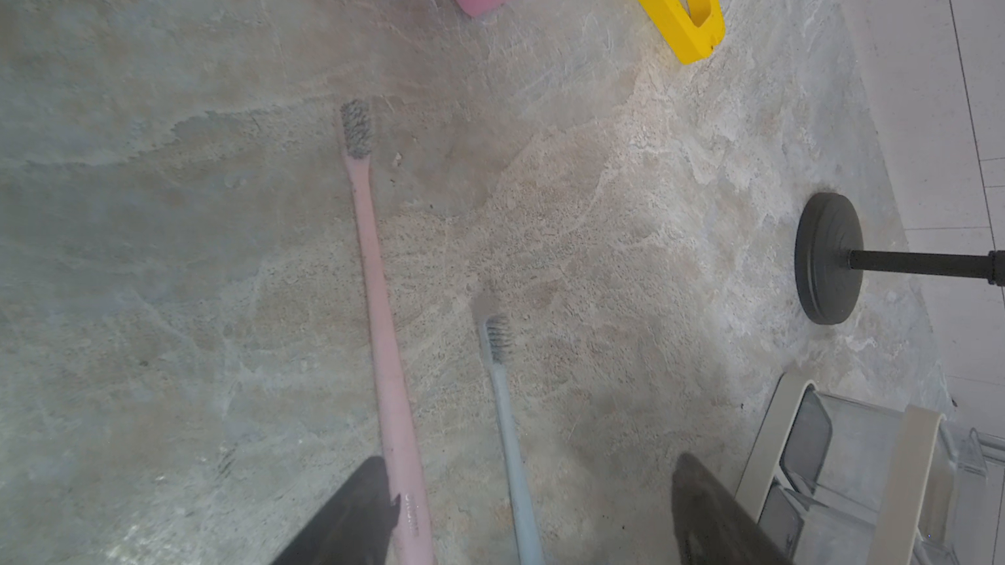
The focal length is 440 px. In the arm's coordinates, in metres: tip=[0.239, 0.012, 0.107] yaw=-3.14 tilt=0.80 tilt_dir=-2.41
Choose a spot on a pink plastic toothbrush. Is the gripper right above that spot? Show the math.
Pink plastic toothbrush: at (382, 323)
Where the gripper would land: (387, 365)
Gap right in the image ≈ -0.002 m
Gap up in the image ≈ 0.015 m
Image right, in the arm's axes = (cos(yaw), sin(yaw)) = (cos(-3.14), sin(-3.14)) = (-1.000, -0.002)
Image up, in the arm's axes = (-sin(yaw), cos(yaw)) = (0.002, -1.000)
Move = gap right · image right + gap up · image up = -0.002 · (-1.000, -0.002) + 0.015 · (0.002, -1.000) = (0.002, -0.015) m
Target = tip + move = (0.239, 0.012) + (0.002, -0.015) = (0.241, -0.003) m
Distance to move = √(0.002² + (-0.015)²) = 0.015 m
Lined up (within 0.02 m)? 0.015 < 0.02, so yes
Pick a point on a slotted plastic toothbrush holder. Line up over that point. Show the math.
Slotted plastic toothbrush holder: at (902, 487)
Where the gripper would land: (387, 365)
Gap right in the image ≈ 0.286 m
Gap up in the image ≈ -0.099 m
Image right, in the arm's axes = (cos(yaw), sin(yaw)) = (cos(-3.14), sin(-3.14)) = (-1.000, -0.002)
Image up, in the arm's axes = (-sin(yaw), cos(yaw)) = (0.002, -1.000)
Move = gap right · image right + gap up · image up = 0.286 · (-1.000, -0.002) + (-0.099) · (0.002, -1.000) = (-0.286, 0.098) m
Target = tip + move = (0.239, 0.012) + (-0.286, 0.098) = (-0.047, 0.110) m
Distance to move = √((-0.286)² + 0.098²) = 0.302 m
Lined up to begin with (within 0.02 m)? 0.302 ≥ 0.02, so no
